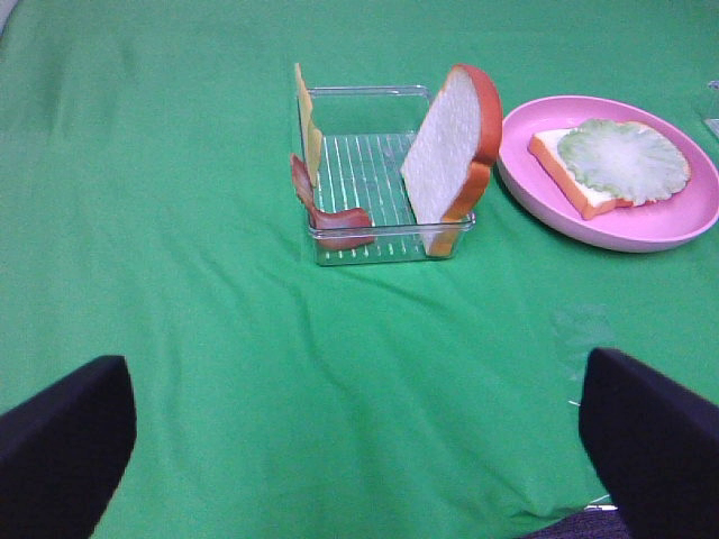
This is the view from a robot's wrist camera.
Distance from the claw tips to the slice at (453, 154) is estimated at 13 inches.
Distance from the claw tips to the green cloth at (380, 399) is estimated at 11 inches.
